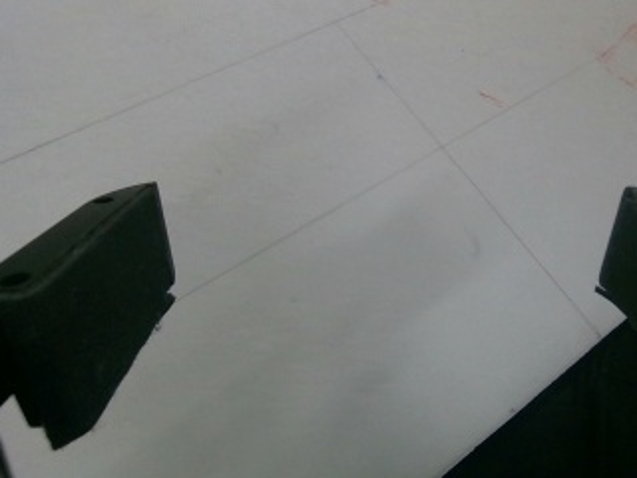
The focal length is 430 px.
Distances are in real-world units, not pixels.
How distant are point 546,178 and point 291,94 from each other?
0.422ft

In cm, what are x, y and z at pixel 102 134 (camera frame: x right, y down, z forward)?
(-9.6, -4.7, 20.3)

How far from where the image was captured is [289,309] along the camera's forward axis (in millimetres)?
173

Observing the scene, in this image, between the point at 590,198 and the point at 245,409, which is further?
the point at 590,198

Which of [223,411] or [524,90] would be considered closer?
[223,411]

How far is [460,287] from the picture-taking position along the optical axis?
0.176 meters

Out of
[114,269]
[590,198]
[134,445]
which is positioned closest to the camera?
[114,269]

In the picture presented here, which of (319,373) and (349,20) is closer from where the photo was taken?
(319,373)

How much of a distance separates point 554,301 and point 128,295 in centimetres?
16.4

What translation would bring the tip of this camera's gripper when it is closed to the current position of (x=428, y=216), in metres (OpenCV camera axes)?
(0.034, -0.006, 0.081)

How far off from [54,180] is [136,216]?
142 mm

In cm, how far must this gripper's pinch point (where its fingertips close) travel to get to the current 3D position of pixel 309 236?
8.0

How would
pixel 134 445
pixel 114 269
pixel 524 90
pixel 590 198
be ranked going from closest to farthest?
pixel 114 269 → pixel 134 445 → pixel 590 198 → pixel 524 90

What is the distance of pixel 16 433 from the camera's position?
15.6 cm

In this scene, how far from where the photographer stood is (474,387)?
0.528 feet

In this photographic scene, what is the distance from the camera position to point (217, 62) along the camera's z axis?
0.718ft

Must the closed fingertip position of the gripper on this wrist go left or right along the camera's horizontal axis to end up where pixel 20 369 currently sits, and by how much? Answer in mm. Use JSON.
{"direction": "left", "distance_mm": 53}

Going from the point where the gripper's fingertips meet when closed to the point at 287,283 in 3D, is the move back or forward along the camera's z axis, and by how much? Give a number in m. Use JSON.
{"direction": "forward", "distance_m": 0.070}

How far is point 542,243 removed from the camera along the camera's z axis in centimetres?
18.3

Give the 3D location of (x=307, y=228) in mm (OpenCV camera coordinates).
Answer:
(-4, -5, 186)

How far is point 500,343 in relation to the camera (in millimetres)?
167

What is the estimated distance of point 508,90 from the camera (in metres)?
0.214

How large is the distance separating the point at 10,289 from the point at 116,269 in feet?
0.056

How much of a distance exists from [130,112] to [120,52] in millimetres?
37

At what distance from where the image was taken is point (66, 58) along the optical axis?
0.219 metres

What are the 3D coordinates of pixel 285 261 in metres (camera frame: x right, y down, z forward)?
(-0.013, 0.009, 0.180)

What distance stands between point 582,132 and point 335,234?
13.7cm
